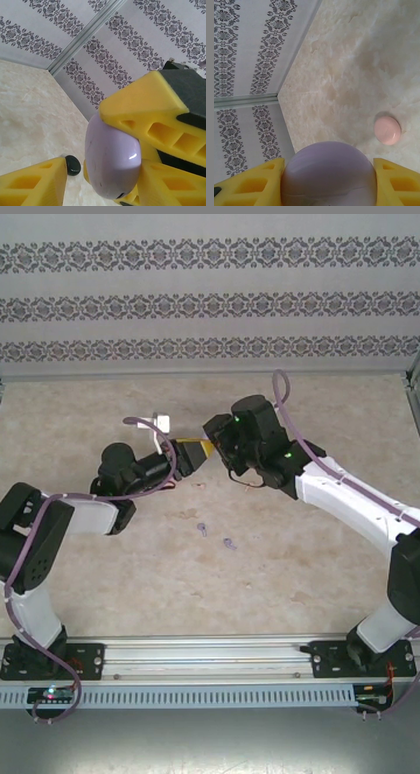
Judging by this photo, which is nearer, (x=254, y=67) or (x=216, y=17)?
(x=216, y=17)

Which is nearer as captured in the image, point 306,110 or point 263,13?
point 263,13

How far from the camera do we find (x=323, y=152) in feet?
0.256

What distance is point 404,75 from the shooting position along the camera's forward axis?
0.844ft

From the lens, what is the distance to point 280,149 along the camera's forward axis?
2.405 feet

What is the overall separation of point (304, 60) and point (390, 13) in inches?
11.91

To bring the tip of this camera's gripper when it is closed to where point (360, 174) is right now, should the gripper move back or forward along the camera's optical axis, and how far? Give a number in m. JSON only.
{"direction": "back", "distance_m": 0.020}

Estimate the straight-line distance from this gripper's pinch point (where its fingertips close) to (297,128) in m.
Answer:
0.545

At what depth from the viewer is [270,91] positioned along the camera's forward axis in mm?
791

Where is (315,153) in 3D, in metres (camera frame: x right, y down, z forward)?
(-0.001, 0.023, 0.078)

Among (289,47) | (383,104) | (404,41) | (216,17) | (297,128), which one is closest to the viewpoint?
(404,41)

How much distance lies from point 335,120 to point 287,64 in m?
0.338

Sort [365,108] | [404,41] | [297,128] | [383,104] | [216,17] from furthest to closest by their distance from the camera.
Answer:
[297,128] → [216,17] → [365,108] → [383,104] → [404,41]

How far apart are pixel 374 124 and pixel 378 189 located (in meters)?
0.250

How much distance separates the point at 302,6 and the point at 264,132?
0.513 m

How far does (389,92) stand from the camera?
0.936 ft

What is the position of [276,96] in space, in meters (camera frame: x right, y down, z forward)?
(-0.190, -0.032, 0.820)

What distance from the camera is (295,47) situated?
0.580 meters

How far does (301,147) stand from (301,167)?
1.826 ft

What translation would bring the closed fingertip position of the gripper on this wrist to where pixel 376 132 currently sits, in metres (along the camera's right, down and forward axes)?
(0.100, 0.016, 0.201)

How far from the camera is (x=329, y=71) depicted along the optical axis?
42.2cm

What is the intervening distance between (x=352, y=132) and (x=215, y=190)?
1.099 ft

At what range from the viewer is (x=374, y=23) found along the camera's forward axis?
0.965ft

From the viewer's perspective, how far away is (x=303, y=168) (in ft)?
0.257

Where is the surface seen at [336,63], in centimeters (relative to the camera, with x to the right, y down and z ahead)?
(4.6, -9.2, 39.6)

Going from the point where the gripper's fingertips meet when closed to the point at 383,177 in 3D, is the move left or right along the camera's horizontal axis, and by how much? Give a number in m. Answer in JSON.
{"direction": "right", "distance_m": 0.021}

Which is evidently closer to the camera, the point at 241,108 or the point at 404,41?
the point at 404,41
